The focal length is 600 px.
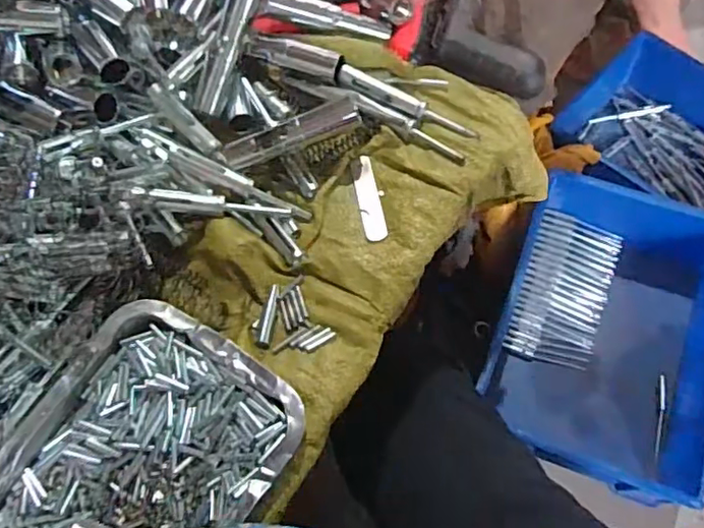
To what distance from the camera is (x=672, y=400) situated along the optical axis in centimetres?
85.8

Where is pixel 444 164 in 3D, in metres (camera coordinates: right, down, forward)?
(0.083, -0.089, 0.527)

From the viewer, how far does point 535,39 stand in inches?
23.02

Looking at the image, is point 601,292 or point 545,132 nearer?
point 601,292

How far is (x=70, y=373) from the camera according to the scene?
1.500 ft

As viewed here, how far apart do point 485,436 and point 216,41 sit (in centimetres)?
46.8

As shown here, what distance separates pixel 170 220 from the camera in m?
0.51

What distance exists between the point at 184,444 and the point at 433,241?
25.4cm

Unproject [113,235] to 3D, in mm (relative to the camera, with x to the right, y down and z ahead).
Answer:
(-191, -23, 491)

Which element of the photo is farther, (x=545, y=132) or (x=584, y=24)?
(x=545, y=132)

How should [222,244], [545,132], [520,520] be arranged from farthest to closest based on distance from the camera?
[545,132] > [520,520] > [222,244]

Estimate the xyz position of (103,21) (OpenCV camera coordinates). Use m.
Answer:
(-0.223, -0.219, 0.549)

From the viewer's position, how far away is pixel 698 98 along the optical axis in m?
1.12

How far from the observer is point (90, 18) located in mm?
543

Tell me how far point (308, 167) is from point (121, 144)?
16.6 centimetres

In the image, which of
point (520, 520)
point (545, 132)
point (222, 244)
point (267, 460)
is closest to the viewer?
point (267, 460)

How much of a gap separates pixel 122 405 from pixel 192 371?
0.185 feet

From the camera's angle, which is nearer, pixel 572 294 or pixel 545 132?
pixel 572 294

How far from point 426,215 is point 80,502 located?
34.3 centimetres

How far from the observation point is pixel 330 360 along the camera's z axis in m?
0.48

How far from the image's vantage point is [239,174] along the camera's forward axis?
1.687 feet

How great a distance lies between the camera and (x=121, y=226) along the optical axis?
0.51 m

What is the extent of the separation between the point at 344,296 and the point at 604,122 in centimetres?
91.2
